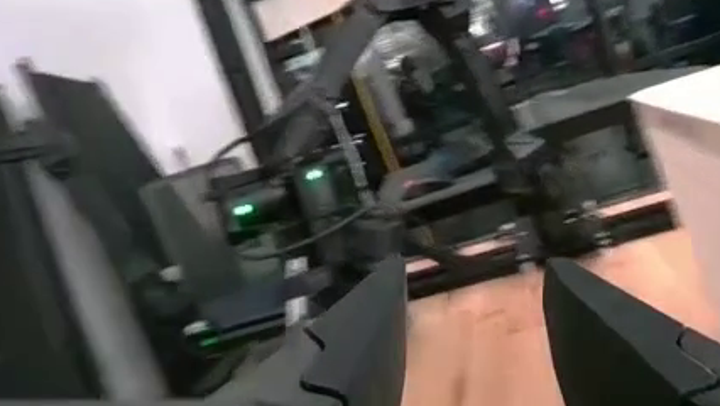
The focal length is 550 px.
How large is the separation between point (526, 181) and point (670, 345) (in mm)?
677

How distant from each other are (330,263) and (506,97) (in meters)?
0.318

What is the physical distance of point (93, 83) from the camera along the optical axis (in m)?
3.367

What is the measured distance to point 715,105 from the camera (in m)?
0.423

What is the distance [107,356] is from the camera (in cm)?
299.6

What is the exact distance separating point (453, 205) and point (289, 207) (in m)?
0.636

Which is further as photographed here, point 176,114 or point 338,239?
point 176,114

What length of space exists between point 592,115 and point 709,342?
3.814 ft

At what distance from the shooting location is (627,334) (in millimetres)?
69

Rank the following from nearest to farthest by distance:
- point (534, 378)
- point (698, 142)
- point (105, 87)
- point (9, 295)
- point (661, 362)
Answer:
point (661, 362)
point (698, 142)
point (534, 378)
point (9, 295)
point (105, 87)

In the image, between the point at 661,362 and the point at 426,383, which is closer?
the point at 661,362

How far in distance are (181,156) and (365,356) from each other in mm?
3856

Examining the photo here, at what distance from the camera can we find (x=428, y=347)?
63.1 centimetres

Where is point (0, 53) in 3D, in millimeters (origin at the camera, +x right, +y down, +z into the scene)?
(-1976, -835, 3281)

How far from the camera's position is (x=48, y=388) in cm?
276.4

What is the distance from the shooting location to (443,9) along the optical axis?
0.658 m

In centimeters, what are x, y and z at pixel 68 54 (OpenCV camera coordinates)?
(-170.7, -87.9, 344.6)

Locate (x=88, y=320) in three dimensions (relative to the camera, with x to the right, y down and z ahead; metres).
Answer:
(-1.356, 0.592, 2.979)

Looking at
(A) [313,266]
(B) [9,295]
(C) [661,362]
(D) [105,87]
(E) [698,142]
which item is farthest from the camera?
(D) [105,87]

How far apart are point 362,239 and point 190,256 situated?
7.287 feet

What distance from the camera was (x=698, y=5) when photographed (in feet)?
10.822

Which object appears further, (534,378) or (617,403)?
(534,378)

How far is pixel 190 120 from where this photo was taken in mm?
3752
